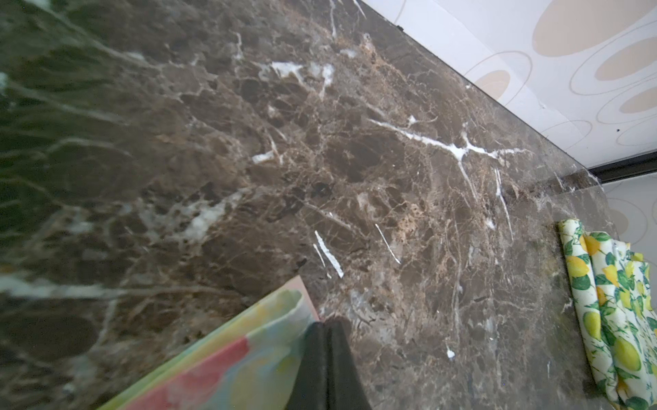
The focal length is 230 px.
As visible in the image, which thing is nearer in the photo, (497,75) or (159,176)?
(159,176)

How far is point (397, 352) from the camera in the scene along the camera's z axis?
0.413ft

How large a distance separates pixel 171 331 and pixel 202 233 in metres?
0.03

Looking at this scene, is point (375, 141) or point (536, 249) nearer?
point (375, 141)

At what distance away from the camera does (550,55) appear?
27.6 centimetres

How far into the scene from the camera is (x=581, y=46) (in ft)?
0.87

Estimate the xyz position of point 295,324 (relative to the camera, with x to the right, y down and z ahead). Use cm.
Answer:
(-1.3, 4.9, 10.1)

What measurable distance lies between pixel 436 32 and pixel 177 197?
0.970 ft

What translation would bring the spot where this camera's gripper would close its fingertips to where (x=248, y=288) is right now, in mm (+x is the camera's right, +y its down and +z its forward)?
(-31, -18, 2)

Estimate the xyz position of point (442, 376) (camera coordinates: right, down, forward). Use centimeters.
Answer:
(7.0, 9.6, 13.8)

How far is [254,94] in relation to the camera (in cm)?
11.8

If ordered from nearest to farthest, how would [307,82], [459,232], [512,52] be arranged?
1. [307,82]
2. [459,232]
3. [512,52]

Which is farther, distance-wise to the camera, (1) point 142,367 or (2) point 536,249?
(2) point 536,249

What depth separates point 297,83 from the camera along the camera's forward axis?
13.3 cm

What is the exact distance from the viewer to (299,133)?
126 mm

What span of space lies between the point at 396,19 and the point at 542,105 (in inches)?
11.00

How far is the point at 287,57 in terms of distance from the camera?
13.4 cm

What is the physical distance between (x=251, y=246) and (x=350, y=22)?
16.8cm

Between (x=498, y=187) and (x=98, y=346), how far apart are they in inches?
11.72

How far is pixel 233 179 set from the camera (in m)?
0.10

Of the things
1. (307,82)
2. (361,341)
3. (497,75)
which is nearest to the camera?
(361,341)

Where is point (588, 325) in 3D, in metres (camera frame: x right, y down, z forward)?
(0.279, 0.120, 0.244)

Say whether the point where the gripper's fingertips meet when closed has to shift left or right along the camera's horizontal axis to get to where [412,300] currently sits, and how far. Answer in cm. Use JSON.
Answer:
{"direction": "right", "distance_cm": 5.4}

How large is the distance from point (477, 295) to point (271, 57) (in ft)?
0.68

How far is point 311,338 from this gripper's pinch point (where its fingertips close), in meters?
0.01

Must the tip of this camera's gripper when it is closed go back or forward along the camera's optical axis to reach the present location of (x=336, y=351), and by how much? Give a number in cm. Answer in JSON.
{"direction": "back", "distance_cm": 1.8}

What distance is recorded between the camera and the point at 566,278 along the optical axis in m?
0.27
